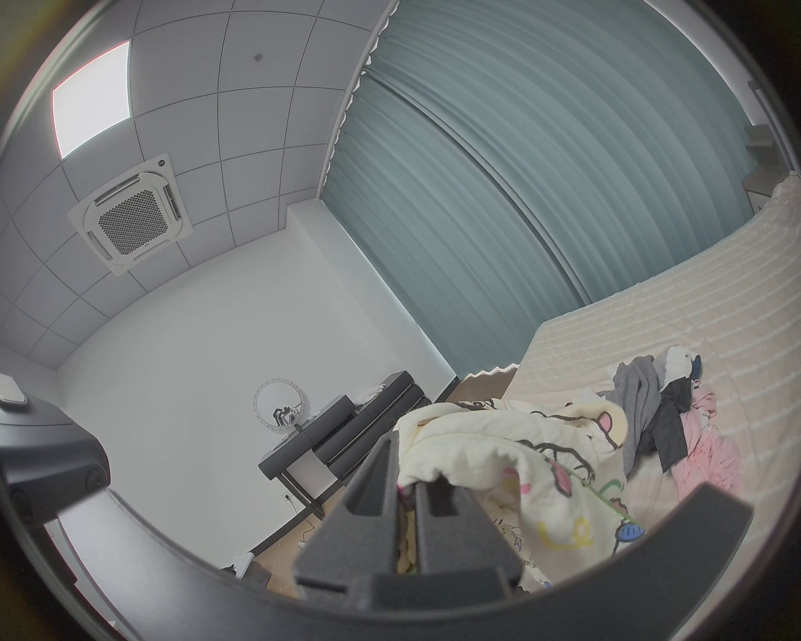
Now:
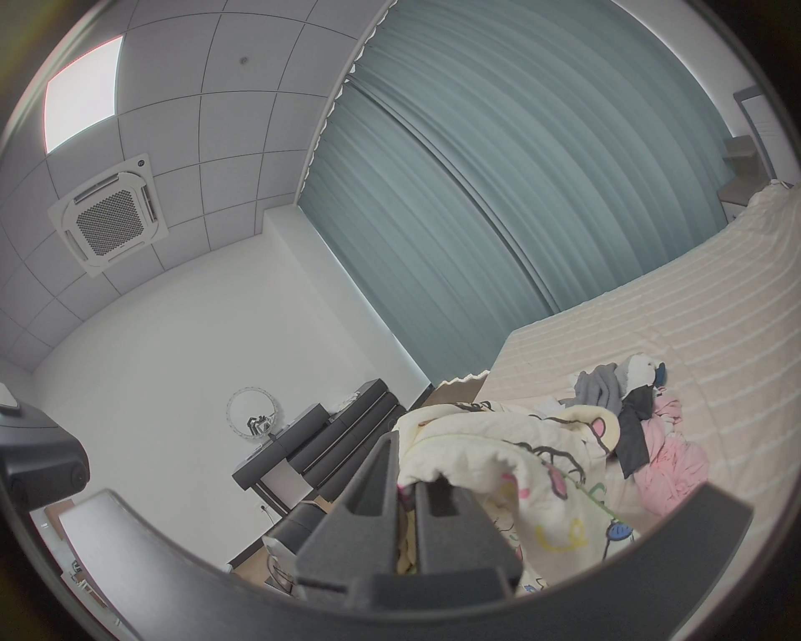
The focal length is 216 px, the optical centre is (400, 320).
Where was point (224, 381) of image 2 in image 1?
[251, 373]
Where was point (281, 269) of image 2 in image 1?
[306, 263]
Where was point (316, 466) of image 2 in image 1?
[342, 457]
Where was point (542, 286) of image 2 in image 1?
[572, 276]
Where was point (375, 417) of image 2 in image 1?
[400, 409]
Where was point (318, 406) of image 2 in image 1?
[344, 397]
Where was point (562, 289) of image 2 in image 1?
[593, 280]
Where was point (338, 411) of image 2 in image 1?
[364, 402]
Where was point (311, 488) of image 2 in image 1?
[335, 479]
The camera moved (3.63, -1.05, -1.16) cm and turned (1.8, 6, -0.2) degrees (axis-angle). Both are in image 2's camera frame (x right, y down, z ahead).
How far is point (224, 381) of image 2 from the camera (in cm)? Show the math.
Same point in image 1: (251, 373)
Lens distortion: too large to triangulate
Depth by eye ≈ 168.5 cm
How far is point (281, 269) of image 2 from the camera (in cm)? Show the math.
Same point in image 1: (306, 263)
Lens distortion: too large to triangulate
Depth by eye ≈ 243.5 cm
